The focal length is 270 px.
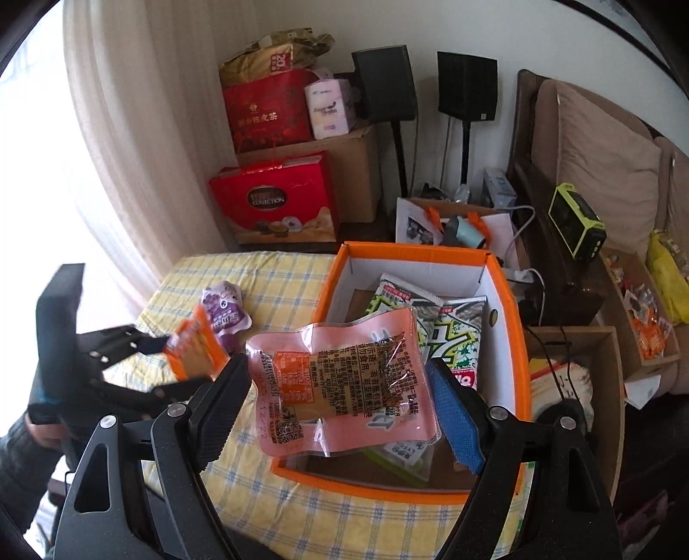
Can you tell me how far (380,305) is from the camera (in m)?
0.270

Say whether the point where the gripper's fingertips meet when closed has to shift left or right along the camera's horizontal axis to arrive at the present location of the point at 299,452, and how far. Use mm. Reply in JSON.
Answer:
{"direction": "left", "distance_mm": 18}

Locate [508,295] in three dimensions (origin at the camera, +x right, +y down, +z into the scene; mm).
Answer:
(165, 9, 220)

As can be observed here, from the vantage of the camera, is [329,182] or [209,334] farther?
[329,182]

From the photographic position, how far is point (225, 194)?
651mm

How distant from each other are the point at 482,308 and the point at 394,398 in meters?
0.202

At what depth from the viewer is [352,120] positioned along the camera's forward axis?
632 mm

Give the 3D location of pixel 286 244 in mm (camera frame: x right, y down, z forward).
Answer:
(-149, -120, 748)

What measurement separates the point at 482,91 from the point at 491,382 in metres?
0.787

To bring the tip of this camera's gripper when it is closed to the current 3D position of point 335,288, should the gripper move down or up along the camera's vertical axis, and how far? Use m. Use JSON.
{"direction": "up", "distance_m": 0.034}

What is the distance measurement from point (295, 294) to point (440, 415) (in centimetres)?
29.5

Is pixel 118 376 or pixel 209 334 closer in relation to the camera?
pixel 209 334

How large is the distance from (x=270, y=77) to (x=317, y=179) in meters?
0.313

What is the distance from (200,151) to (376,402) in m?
0.721

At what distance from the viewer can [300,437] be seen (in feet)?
0.321

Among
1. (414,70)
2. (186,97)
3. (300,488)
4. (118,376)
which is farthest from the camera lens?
(414,70)

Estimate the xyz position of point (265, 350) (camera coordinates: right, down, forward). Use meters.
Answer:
(-0.031, 0.027, 0.108)

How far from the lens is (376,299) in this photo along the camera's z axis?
27.4 centimetres

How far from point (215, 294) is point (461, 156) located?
0.934 meters

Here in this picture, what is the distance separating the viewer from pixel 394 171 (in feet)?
2.953

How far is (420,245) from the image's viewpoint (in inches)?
11.05

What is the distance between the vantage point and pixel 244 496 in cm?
18.5

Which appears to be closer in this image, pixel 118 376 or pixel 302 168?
pixel 118 376

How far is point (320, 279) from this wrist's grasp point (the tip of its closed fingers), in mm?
252

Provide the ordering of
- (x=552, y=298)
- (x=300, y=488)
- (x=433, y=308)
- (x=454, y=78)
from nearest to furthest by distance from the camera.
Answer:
(x=300, y=488)
(x=433, y=308)
(x=552, y=298)
(x=454, y=78)

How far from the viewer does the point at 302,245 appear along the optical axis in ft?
2.418

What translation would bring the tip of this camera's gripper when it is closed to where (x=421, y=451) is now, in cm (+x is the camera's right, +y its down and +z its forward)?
(6.8, 10.0, 5.2)
